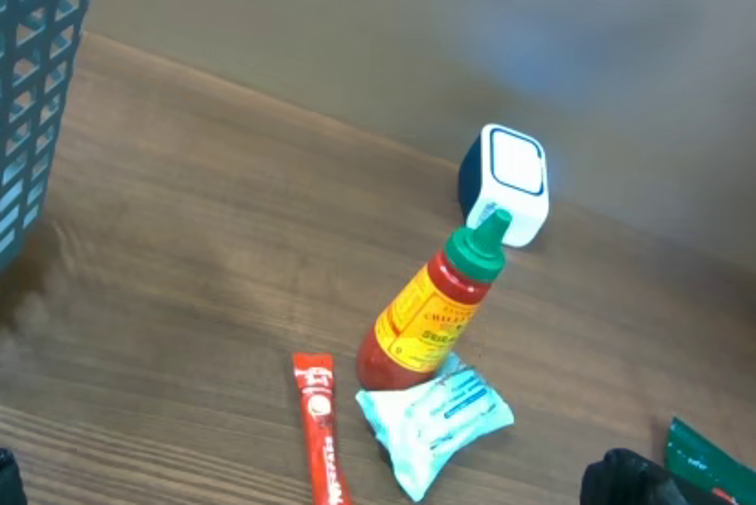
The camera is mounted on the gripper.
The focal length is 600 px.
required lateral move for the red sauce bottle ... right
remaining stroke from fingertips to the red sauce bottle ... 29.8 centimeters
